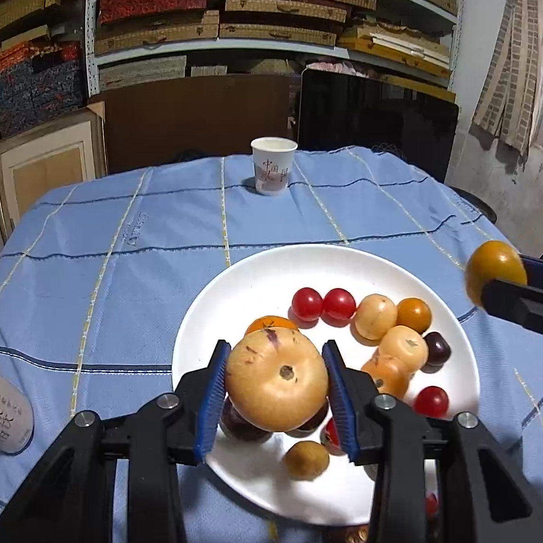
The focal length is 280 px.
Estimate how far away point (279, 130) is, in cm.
117.6
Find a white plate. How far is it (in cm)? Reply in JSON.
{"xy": [233, 293], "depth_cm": 25.4}
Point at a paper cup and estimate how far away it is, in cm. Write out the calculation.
Pixel: (274, 166)
Opposite edges: (253, 166), (292, 166)
Span in the image = 292 - 253 = 39 px
True span ~ 6.0 cm
Distance from the camera = focal length * true span / span in the image = 280 * 6.0 / 39 = 43.1 cm
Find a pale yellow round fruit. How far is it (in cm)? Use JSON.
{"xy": [277, 382], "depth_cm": 9.3}
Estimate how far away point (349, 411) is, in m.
0.077
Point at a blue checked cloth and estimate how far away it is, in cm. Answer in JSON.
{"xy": [118, 261], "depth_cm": 31.1}
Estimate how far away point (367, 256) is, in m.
0.290
